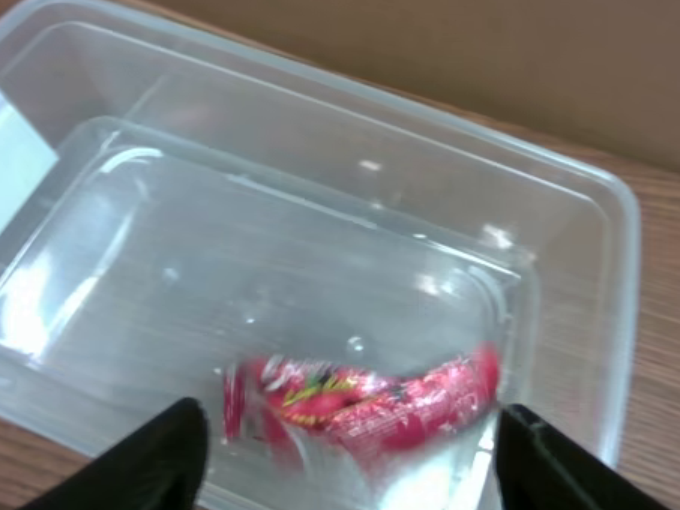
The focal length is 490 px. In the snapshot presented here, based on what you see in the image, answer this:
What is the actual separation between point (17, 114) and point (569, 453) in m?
0.305

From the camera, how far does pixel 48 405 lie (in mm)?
266

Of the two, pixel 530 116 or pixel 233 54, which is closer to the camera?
pixel 233 54

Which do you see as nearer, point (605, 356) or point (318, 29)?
point (605, 356)

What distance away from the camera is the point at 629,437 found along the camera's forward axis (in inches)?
10.84

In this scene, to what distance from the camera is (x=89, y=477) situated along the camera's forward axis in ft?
0.209

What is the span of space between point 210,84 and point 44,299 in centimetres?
16.1

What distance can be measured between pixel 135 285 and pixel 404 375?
17.0cm

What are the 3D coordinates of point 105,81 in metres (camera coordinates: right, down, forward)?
(-0.144, -0.107, 0.302)

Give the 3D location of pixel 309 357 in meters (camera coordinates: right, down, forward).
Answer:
(-0.017, 0.060, 0.285)

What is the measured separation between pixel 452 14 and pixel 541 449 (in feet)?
1.067

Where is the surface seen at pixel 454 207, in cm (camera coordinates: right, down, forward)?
(6.7, -2.8, 28.4)

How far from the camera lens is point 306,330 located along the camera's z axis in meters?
0.292

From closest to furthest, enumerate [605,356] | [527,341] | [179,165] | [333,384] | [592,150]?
[605,356] → [333,384] → [527,341] → [179,165] → [592,150]

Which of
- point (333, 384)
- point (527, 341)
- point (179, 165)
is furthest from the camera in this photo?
point (179, 165)

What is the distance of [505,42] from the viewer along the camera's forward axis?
1.093 ft

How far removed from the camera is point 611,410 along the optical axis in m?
0.175

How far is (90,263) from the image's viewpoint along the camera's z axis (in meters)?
0.303

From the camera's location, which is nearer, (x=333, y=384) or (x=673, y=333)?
(x=333, y=384)

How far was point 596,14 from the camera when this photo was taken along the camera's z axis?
0.293 metres

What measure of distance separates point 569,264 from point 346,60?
0.250m

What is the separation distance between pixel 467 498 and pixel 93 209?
0.282m

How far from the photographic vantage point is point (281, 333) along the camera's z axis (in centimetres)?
29.1
